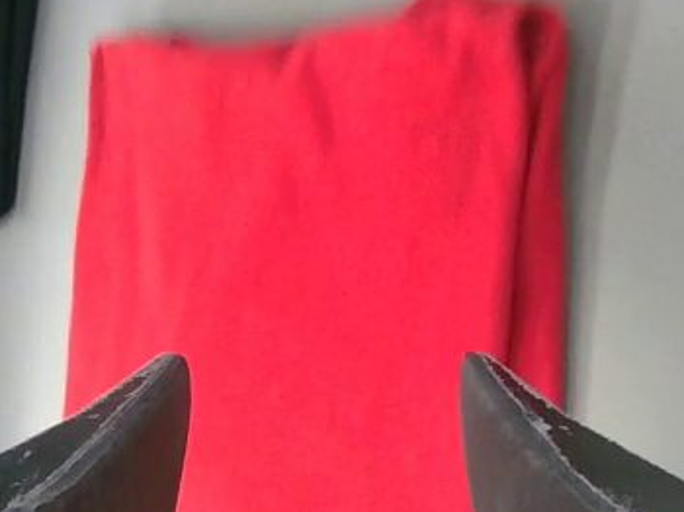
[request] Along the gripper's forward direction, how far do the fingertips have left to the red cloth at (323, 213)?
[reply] ~0.098 m
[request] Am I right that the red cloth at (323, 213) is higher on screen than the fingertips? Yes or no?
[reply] Yes
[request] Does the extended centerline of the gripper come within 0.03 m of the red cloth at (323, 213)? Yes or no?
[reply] No
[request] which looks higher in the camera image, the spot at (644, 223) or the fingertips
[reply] The spot at (644, 223)
